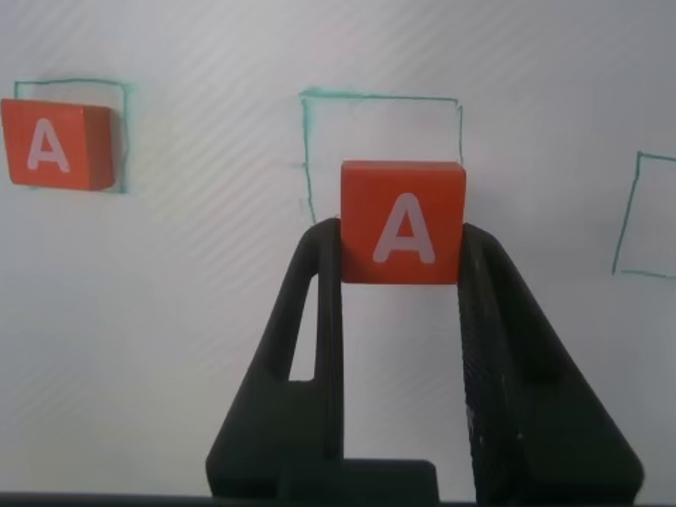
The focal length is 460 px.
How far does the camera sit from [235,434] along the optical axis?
0.235 ft

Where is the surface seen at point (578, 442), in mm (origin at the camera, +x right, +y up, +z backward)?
(36, -29, -67)

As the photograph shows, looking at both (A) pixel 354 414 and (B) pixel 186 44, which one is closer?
(B) pixel 186 44

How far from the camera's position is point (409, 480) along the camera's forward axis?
2.40 inches

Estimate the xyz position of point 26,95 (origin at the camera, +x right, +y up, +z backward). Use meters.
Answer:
(-0.116, 0.059, -0.175)

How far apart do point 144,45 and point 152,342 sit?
11.8cm

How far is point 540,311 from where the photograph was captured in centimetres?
9.0

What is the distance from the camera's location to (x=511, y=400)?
0.241 ft

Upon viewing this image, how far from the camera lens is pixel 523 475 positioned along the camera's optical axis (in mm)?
65

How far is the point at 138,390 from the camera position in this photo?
207 millimetres

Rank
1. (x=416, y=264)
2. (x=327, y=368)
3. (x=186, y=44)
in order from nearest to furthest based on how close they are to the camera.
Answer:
(x=327, y=368), (x=416, y=264), (x=186, y=44)

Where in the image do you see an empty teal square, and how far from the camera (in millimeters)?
[380,97], 163 millimeters

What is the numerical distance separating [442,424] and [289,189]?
0.396 feet

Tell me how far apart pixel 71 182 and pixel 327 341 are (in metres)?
0.129

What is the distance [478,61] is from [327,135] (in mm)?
59

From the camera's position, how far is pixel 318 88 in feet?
0.538

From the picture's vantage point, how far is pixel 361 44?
6.24 inches

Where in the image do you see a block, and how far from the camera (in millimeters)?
(403, 223), 111 millimeters

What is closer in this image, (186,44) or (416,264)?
(416,264)
